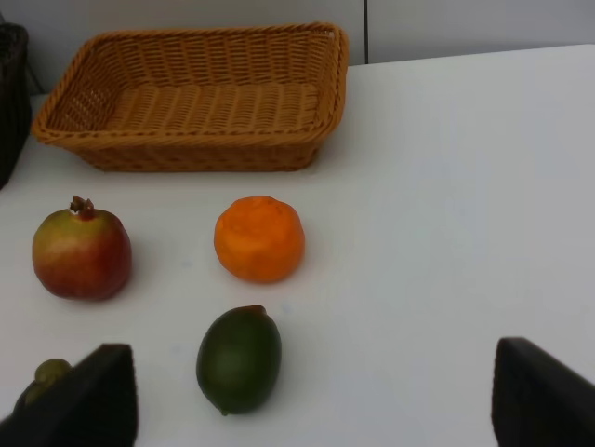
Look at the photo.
[request] After a 50 cm push forward along its pointing axis, is the end effector still shy of the pomegranate?
[reply] No.
[request] The light tan basket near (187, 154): how far in front of the fingers, along the direction the hand points, in cm? Digits only.
[reply] 42.0
[request] If the hand keeps moving straight where it points, how far until the fingertips are level with the mangosteen, in cm? Digits only.
[reply] 20.1
